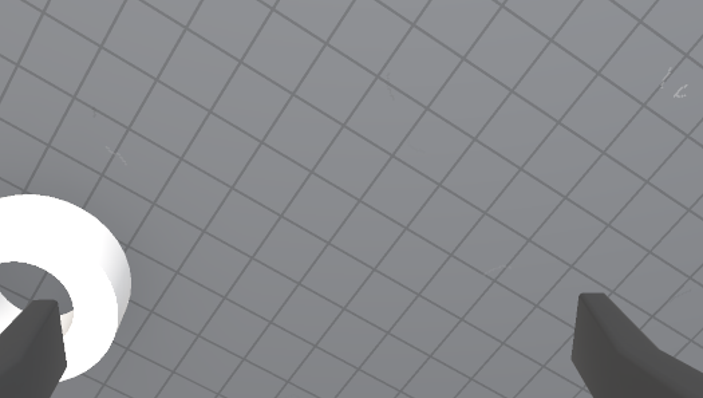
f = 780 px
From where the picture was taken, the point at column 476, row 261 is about 26 centimetres away.
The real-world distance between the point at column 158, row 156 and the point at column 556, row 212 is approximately 13 centimetres.
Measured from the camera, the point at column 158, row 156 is 24 centimetres away.
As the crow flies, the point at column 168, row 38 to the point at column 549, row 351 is 17 centimetres.
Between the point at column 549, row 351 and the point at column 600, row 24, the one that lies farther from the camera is the point at column 549, row 351.
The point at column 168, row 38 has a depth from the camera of 22 centimetres.
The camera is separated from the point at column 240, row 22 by 22 centimetres.
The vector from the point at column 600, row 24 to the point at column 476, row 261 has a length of 8 centimetres.
